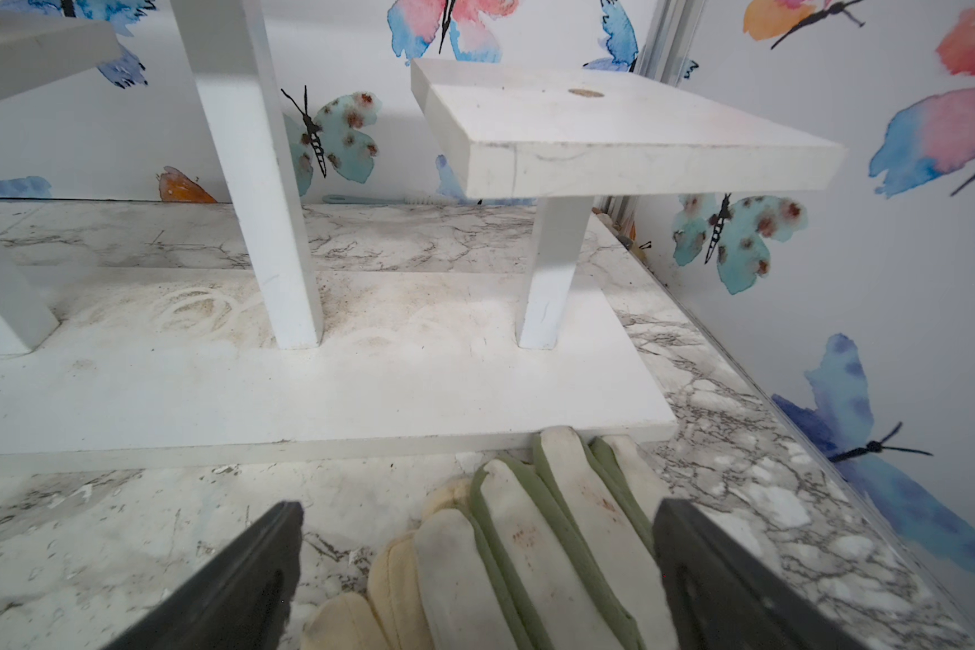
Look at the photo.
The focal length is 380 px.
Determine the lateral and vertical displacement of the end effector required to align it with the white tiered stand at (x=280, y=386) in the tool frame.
11.3 cm to the left, then 4.8 cm down.
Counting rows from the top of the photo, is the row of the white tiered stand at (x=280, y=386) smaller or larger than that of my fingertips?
Smaller.
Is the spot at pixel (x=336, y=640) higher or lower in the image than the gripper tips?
Lower.
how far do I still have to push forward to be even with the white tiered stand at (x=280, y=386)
11.7 cm.
